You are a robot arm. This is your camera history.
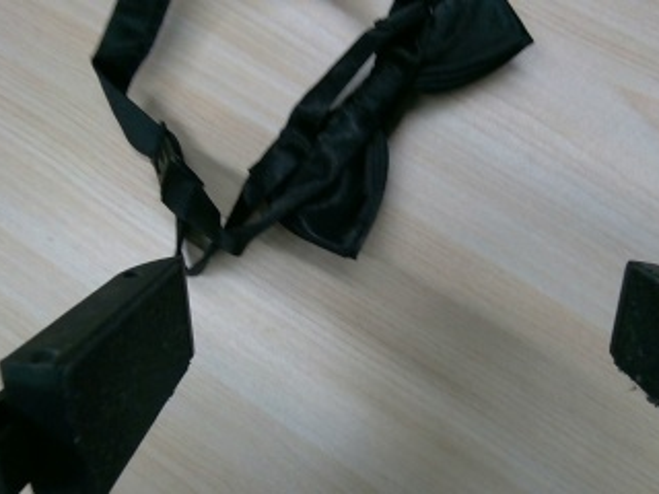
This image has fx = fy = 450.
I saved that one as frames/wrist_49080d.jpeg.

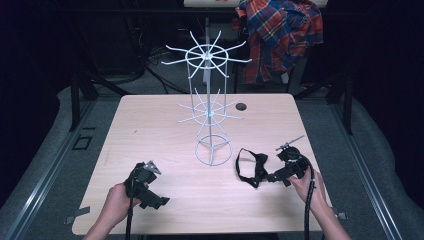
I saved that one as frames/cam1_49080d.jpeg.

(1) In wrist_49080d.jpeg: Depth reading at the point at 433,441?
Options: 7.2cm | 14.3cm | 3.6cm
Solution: 14.3cm
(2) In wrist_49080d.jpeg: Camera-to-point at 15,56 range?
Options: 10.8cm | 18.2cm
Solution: 18.2cm
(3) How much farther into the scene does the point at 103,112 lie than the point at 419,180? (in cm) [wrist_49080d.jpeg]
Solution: 2.4cm
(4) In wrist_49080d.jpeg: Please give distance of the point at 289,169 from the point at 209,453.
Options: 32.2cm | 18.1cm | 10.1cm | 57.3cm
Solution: 10.1cm
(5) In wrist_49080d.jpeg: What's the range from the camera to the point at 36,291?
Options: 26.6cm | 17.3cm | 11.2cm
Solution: 17.3cm
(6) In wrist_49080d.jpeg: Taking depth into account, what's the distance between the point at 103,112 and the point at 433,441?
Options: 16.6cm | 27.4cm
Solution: 16.6cm
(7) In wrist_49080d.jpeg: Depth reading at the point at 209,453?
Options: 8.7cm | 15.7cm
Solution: 15.7cm
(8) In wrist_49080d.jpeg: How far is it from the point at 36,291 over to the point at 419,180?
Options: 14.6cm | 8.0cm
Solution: 14.6cm
